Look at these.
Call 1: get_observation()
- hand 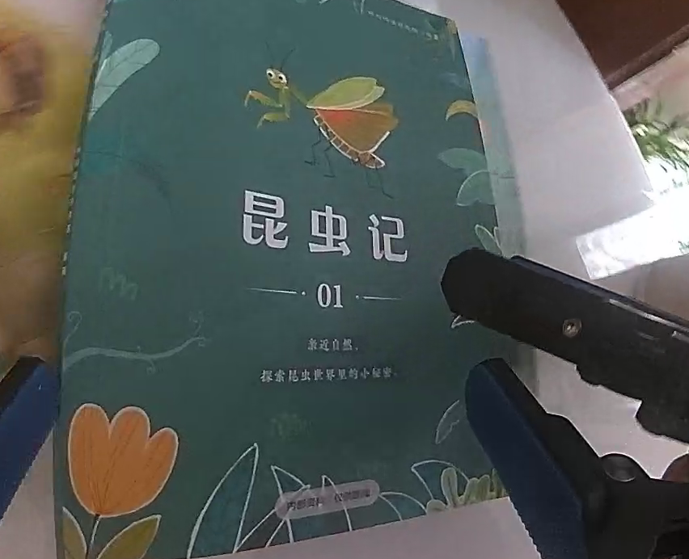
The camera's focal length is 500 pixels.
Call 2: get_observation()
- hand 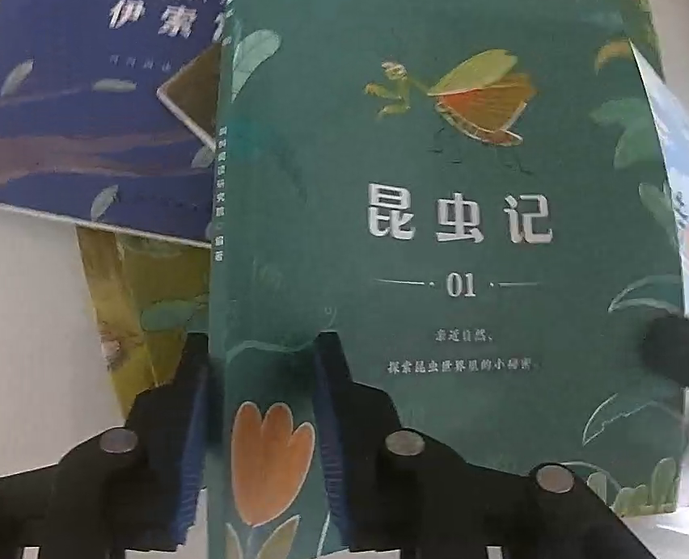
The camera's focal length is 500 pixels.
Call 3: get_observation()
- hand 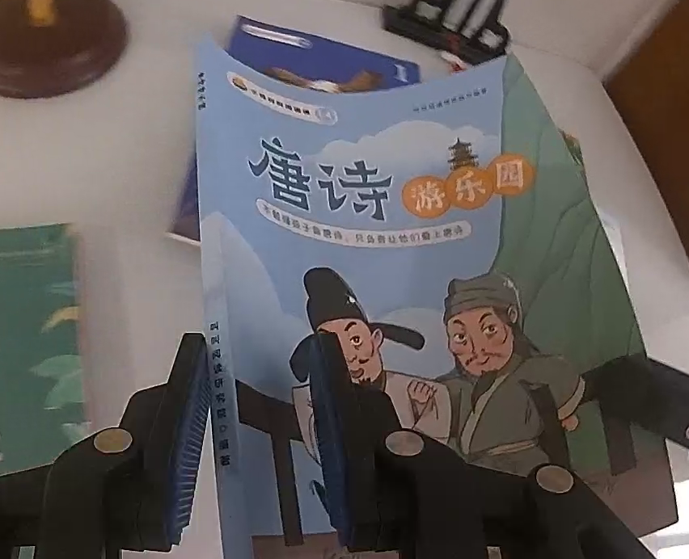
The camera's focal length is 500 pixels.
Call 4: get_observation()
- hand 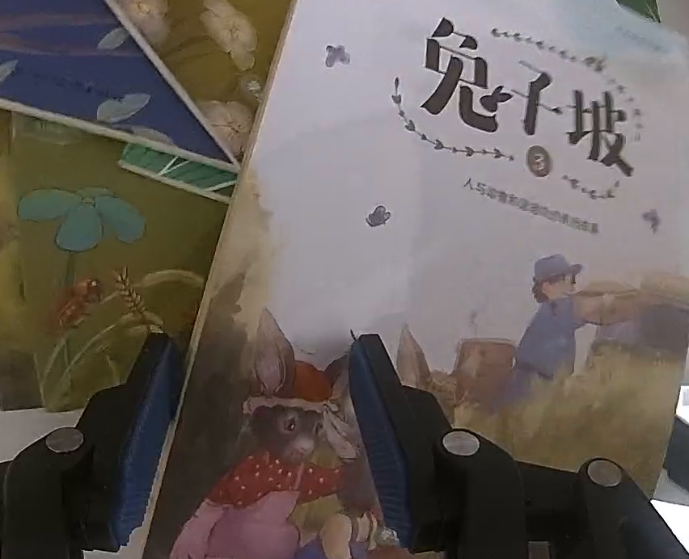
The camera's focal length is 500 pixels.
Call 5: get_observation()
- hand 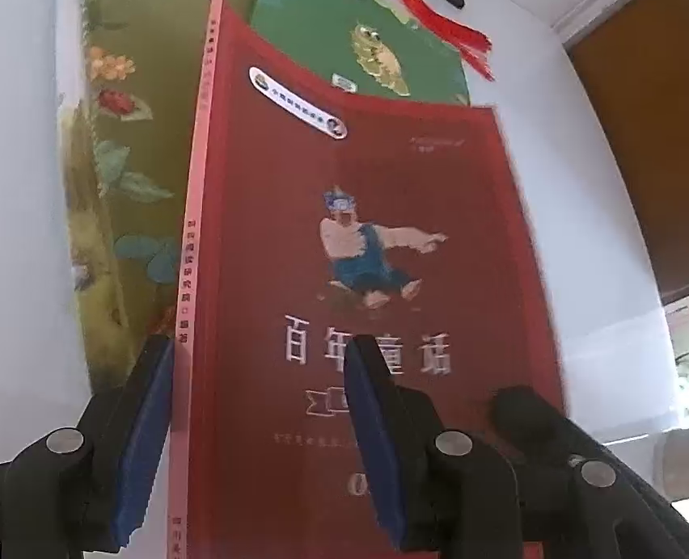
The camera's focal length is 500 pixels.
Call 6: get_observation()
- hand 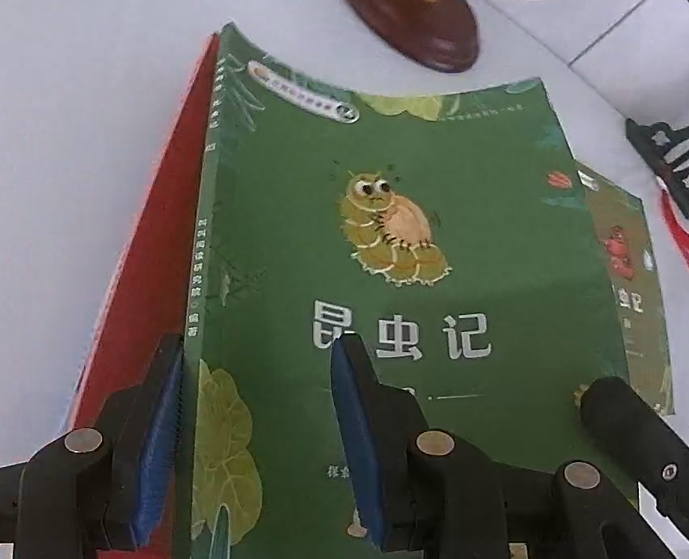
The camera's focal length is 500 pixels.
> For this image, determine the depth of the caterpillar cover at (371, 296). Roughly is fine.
The caterpillar cover at (371, 296) sits about 6 inches away.
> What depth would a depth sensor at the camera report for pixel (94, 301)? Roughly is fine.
About 7 inches.
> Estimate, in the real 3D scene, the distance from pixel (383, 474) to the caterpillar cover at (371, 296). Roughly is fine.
~3 inches
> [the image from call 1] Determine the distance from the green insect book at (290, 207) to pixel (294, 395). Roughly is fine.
Around 2 inches, point to point.
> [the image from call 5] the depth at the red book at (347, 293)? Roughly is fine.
That's 8 inches.
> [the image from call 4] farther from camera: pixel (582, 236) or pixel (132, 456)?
My answer is pixel (582, 236).
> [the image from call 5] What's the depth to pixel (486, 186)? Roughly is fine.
Close to 9 inches.
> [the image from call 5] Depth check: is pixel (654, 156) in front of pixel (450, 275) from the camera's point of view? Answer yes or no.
No.
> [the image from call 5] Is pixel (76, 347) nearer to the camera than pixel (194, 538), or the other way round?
The nearer one is pixel (194, 538).
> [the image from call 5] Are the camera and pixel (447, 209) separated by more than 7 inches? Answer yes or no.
Yes.
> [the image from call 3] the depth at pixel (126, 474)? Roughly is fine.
Roughly 3 inches from the viewpoint.
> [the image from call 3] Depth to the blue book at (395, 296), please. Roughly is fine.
7 inches or so.
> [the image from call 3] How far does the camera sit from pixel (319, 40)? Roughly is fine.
That's 15 inches.
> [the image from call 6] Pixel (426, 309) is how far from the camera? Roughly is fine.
Pixel (426, 309) sits about 6 inches away.
